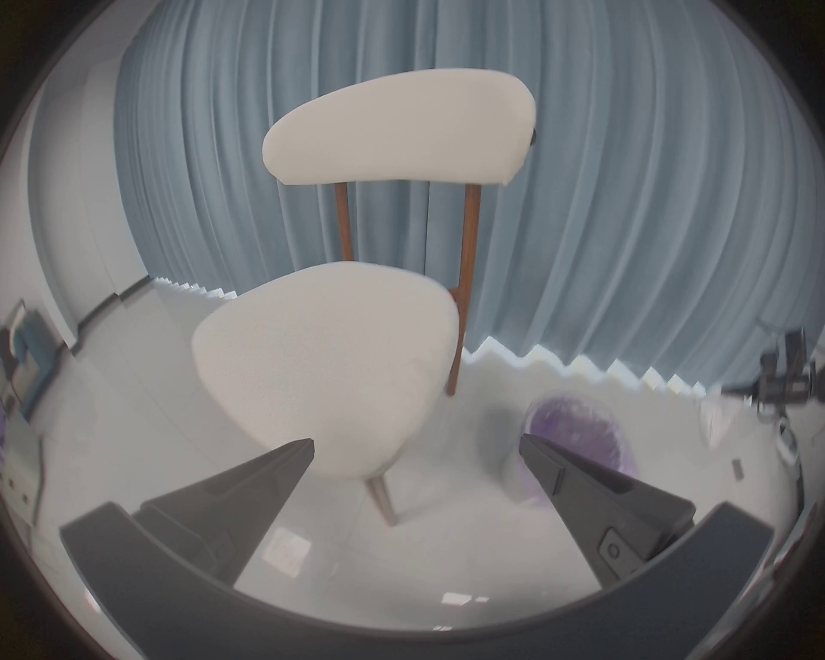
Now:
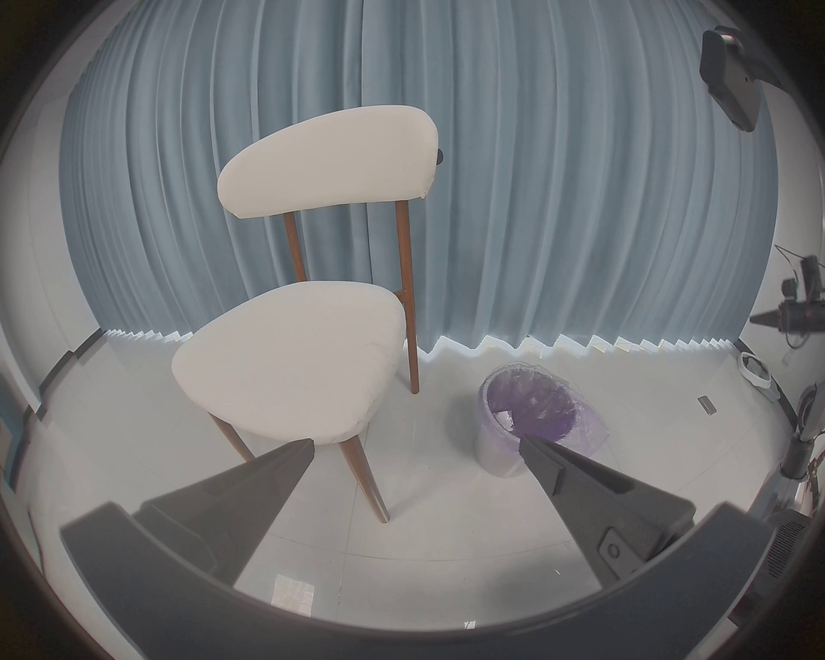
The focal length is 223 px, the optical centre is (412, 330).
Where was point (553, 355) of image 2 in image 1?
[603, 382]
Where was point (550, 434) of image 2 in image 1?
hidden
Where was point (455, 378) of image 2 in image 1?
[495, 387]
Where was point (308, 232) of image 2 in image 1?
[362, 206]
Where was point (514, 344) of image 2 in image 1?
[566, 361]
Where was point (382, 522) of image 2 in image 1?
[388, 525]
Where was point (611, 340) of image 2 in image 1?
[666, 377]
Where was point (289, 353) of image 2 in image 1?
[318, 353]
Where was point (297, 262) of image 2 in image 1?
[345, 238]
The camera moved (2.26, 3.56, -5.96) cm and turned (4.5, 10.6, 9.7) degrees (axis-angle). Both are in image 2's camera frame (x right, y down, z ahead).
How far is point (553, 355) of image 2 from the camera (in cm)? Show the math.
Same point in image 1: (603, 382)
Lens distortion: too large to triangulate
Depth by eye ~ 90.9 cm
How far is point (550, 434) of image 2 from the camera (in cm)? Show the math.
Same point in image 1: hidden, so can't triangulate
Depth by eye ~ 40.6 cm
